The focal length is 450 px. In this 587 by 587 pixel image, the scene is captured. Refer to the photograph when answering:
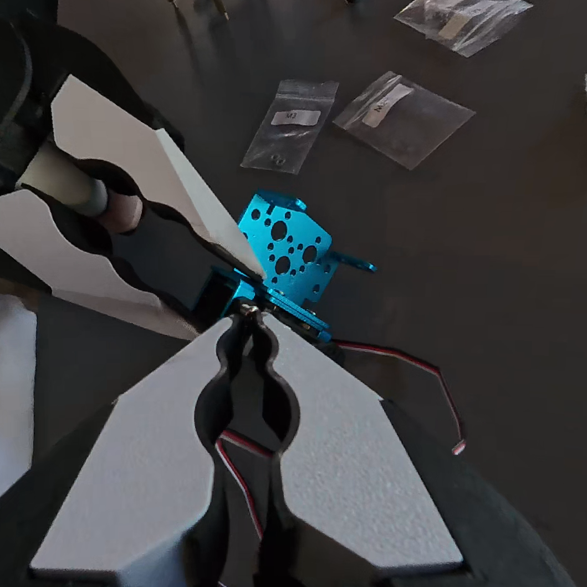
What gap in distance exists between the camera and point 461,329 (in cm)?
18.9

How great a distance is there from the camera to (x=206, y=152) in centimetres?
29.9

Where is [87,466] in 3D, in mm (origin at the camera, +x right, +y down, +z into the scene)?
(-37, 31, 74)

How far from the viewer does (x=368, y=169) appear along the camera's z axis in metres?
0.249

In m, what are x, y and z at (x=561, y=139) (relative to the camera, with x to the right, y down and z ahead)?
(0.117, -0.065, 0.222)

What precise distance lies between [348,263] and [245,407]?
8.1 cm

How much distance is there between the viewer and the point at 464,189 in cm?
22.4

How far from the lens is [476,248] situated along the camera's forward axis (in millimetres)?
207

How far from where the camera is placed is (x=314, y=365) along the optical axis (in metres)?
0.106

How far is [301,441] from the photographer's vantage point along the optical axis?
8.3cm

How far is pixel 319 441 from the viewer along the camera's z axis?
0.083 metres

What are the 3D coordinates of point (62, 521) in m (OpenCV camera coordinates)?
(-0.036, 0.036, 0.063)

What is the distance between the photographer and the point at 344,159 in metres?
0.258
